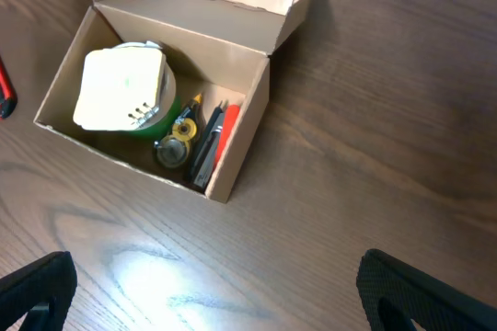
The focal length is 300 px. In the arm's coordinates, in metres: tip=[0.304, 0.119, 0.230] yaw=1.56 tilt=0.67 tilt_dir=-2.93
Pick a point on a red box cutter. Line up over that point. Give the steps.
Red box cutter: at (3, 99)
Spot straight below the gripper: (253, 243)
Offset right in the picture: about -0.337 m
Offset up in the picture: about 0.186 m
Picture right, in the arm's axes = (cos(yaw), sin(yaw)) = (cos(1.56), sin(1.56)) = (0.011, 1.000)
Picture up, in the arm's axes = (-sin(yaw), cos(yaw)) = (-1.000, 0.011)
Move = offset right * picture right + offset up * picture up = -0.337 * (0.011, 1.000) + 0.186 * (-1.000, 0.011) = (-0.190, -0.335) m
New position = tip + move = (0.304, 0.119) + (-0.190, -0.335) = (0.114, -0.216) m
Length of the move = sqrt((-0.190)^2 + (-0.335)^2) = 0.385 m
Lined up to begin with (within 0.02 m)? 0.385 >= 0.02, so no
